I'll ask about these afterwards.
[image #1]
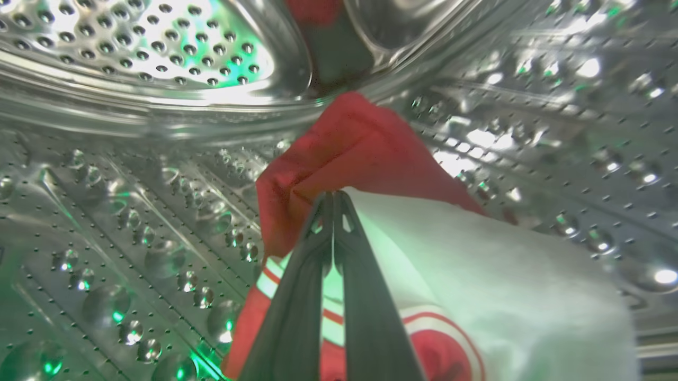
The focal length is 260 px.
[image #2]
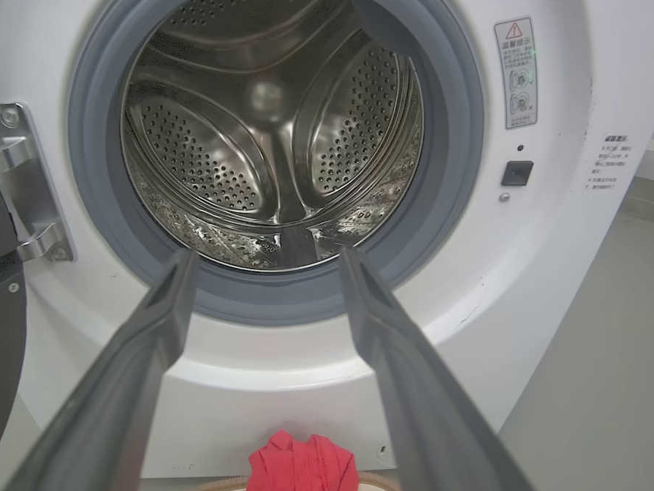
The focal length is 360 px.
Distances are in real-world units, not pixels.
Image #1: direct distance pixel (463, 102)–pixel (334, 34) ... 126 millimetres
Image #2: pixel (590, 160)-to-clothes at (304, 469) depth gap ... 86 millimetres
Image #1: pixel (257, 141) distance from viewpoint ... 242 millimetres
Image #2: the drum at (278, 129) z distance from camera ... 643 millimetres
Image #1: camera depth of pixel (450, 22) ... 226 millimetres
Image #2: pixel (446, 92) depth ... 285 millimetres
